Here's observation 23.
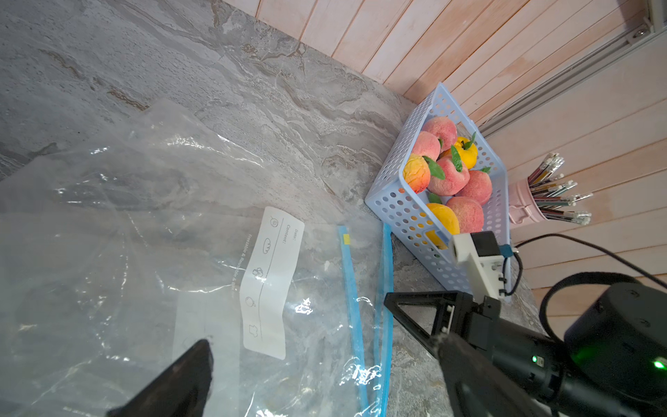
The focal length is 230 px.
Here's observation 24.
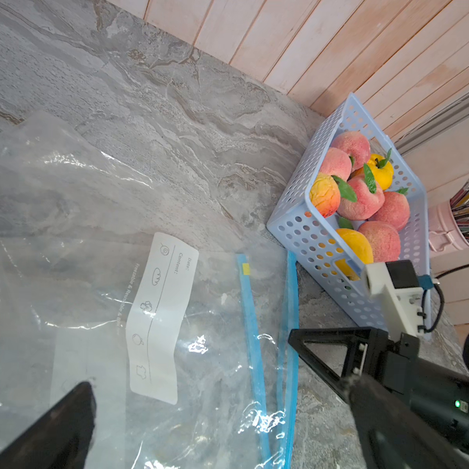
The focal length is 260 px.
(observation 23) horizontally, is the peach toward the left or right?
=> Right
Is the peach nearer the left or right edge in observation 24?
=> Right
